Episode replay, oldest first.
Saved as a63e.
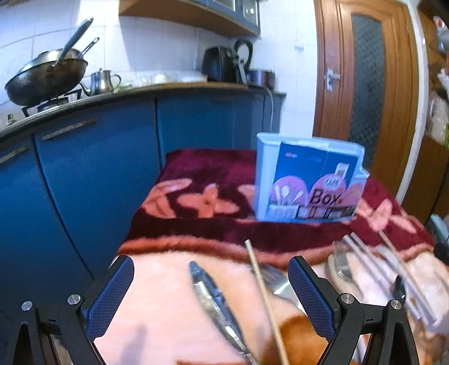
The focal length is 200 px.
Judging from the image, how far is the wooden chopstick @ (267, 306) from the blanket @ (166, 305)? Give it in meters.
0.099 m

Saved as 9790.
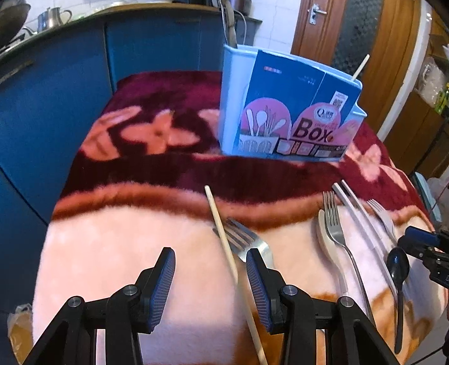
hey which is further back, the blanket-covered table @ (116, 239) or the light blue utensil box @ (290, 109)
the light blue utensil box

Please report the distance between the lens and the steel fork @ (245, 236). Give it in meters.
0.152 m

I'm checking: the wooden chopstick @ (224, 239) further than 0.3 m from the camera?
no

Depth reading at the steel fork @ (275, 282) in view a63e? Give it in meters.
0.181 m

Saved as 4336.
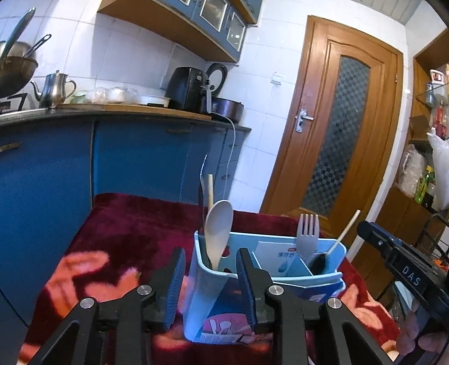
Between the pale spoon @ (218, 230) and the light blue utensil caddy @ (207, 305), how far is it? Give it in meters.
0.066 m

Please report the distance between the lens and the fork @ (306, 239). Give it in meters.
0.201 m

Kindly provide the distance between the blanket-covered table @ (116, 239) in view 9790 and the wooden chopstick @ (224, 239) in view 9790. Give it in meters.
0.089 m

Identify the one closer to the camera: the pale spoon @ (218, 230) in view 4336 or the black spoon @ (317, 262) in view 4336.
the pale spoon

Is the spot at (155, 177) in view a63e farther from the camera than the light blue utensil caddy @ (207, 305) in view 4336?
yes

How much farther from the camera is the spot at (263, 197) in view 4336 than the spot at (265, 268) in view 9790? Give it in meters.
1.493 m

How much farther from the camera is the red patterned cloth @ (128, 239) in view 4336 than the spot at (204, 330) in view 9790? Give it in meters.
0.186 m

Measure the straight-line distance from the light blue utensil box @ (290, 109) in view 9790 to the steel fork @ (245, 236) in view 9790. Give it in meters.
0.127 m

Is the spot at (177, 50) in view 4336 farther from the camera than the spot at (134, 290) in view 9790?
yes

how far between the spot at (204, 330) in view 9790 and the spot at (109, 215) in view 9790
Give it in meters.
0.123 m

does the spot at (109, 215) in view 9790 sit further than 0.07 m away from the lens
yes

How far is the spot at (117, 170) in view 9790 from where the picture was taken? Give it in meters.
0.185 m

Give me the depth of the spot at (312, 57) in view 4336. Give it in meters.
1.163 m

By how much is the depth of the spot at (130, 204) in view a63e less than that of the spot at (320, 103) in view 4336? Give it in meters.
0.655 m

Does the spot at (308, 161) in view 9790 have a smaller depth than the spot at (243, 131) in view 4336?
yes

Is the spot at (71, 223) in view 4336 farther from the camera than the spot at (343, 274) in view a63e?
yes

